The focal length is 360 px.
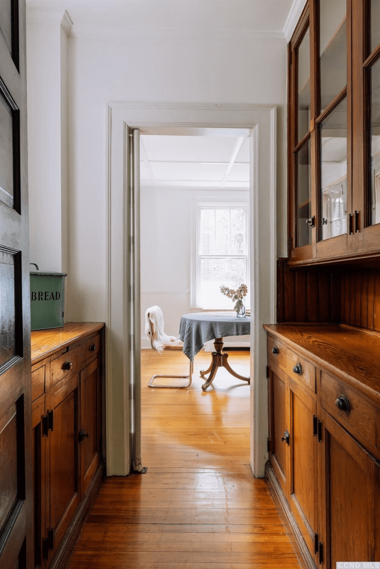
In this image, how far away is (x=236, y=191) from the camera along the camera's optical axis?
599 centimetres

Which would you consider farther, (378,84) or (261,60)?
(261,60)

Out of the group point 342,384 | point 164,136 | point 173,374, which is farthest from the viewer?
point 173,374

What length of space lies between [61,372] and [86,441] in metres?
0.59

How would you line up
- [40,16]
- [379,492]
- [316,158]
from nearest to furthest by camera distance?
[379,492] → [316,158] → [40,16]

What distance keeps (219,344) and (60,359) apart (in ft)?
9.01

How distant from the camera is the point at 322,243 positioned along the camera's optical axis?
166 centimetres

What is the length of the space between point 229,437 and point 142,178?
13.3ft

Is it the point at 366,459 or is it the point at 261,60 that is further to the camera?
the point at 261,60

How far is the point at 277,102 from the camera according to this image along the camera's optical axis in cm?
221

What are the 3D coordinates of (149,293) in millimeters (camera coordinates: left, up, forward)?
(669, -143, 5996)

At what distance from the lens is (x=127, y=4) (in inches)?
79.3

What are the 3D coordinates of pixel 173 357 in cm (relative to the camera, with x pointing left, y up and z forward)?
(25, -108, 536)

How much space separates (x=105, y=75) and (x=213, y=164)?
8.66 ft

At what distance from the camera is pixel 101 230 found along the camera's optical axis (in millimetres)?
2217

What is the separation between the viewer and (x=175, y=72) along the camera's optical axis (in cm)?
221

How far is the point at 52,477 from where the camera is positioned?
1356mm

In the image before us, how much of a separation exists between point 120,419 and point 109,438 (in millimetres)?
129

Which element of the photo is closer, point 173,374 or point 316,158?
point 316,158

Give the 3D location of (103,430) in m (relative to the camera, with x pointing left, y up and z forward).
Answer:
(0.53, -0.90, 2.20)

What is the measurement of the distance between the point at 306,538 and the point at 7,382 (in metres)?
1.35

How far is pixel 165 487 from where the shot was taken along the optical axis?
208 centimetres

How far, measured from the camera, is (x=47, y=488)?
1307 millimetres
